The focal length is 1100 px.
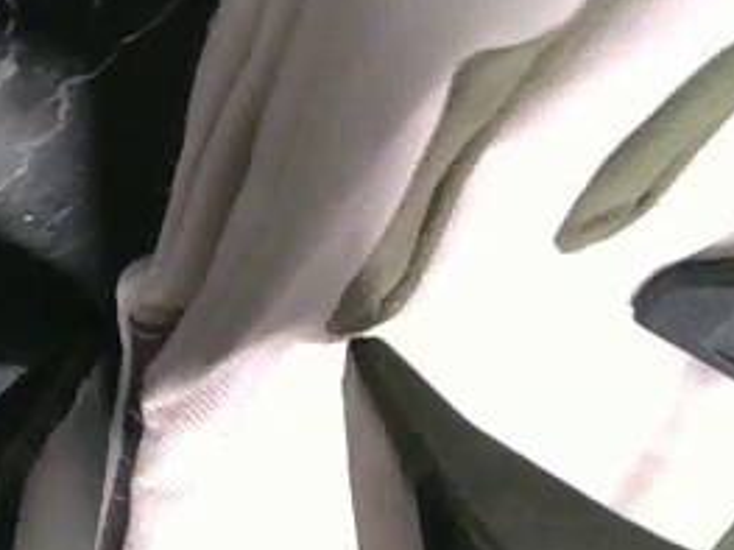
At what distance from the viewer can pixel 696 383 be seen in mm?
213

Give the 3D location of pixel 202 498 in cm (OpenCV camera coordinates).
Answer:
(-2.4, 3.2, 15.5)

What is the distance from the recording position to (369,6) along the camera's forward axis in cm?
9.6

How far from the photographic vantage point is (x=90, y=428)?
12.4 centimetres

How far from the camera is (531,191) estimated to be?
0.433ft

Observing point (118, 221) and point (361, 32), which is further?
point (118, 221)

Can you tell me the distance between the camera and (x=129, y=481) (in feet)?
0.49

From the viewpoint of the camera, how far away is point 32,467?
9.3 centimetres

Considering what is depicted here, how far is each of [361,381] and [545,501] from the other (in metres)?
0.04

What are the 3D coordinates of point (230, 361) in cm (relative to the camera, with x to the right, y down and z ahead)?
(-1.6, 1.0, 12.9)

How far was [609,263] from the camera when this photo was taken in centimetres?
17.6

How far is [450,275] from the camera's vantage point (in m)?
0.14

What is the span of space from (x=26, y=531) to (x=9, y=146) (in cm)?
4.3

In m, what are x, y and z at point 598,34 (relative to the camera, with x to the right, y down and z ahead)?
(0.023, -0.024, 0.113)

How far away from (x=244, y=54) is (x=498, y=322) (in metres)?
0.07

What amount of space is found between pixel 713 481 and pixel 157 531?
0.388 feet

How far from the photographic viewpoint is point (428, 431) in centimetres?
10.7

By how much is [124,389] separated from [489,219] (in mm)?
53

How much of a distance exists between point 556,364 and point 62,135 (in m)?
0.11
